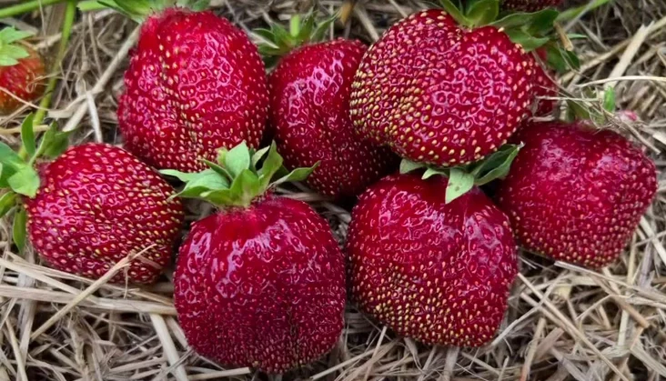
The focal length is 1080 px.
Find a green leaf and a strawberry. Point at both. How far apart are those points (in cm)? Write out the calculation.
Green leaf: at (495, 165), depth ≈ 26.7 cm
Strawberry: at (257, 269), depth ≈ 24.9 cm
Difference in the image plane ≈ 6.2 cm
Depth difference = 26.7 - 24.9 = 1.8 cm
Total distance = √(difference in the image plane² + depth difference²) = √(6.2² + 1.8²) = 6.5 cm
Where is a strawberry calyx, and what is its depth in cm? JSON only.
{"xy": [237, 175], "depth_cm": 24.5}
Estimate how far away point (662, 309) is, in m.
0.28
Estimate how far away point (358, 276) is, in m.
0.27
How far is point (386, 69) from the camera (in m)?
0.26
